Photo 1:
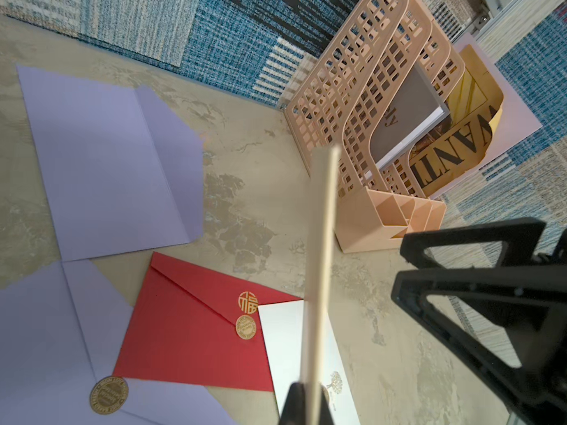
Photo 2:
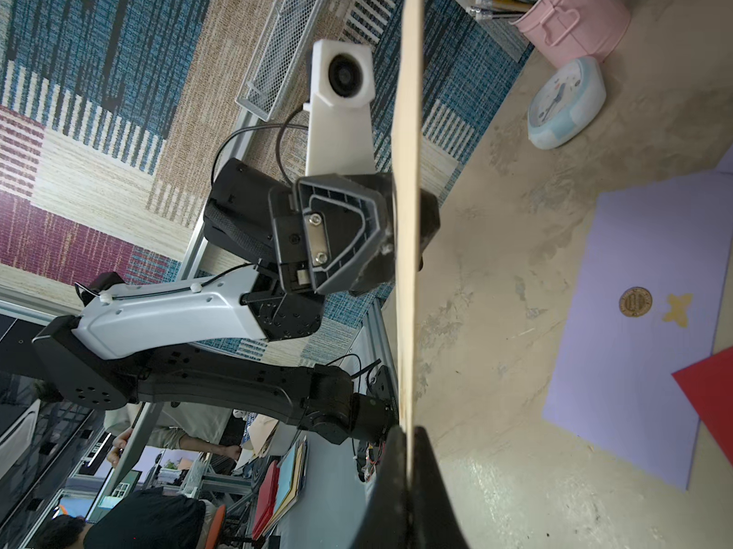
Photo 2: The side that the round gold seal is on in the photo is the right.
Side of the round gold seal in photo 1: left.
